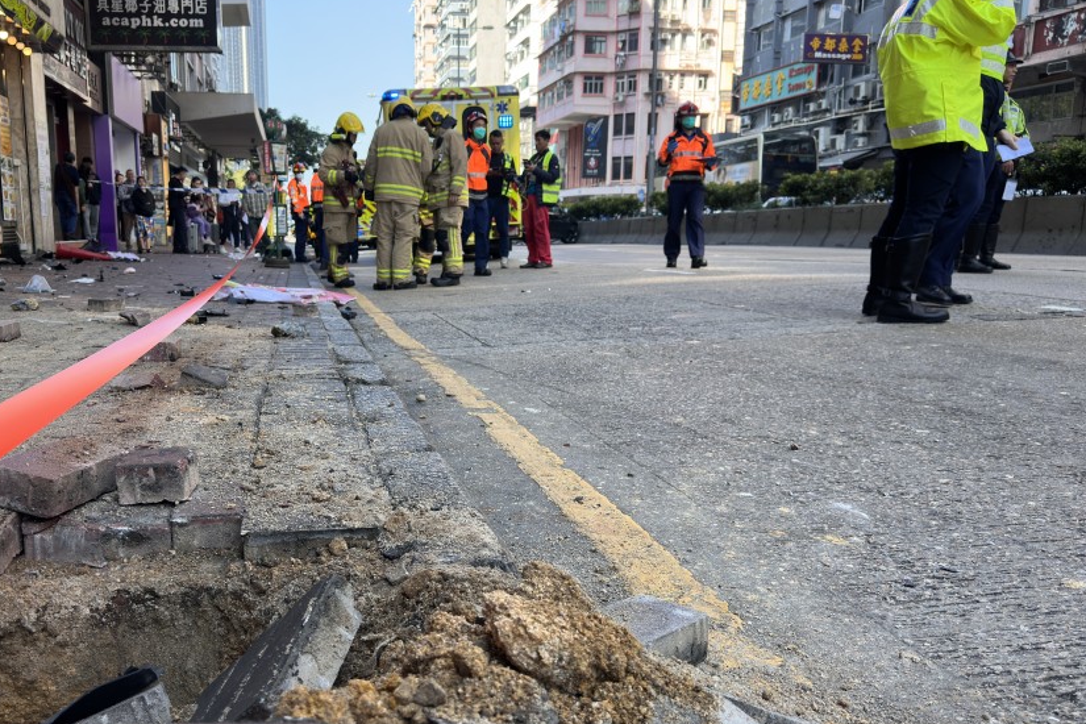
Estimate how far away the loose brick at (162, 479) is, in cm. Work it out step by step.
Opposite edges: (114, 476), (199, 476)
Real span: about 19.5 cm
Span in pixels = 199 - 114 = 85 px
Focal length: about 970 px
Distance = focal length * real span / span in pixels = 970 * 19.5 / 85 = 222.5 cm
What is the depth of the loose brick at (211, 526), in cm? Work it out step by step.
Opposite edges: (170, 526), (241, 526)
Real span: about 15.9 cm
Span in pixels = 241 - 170 = 71 px
Distance = focal length * real span / span in pixels = 970 * 15.9 / 71 = 217.2 cm
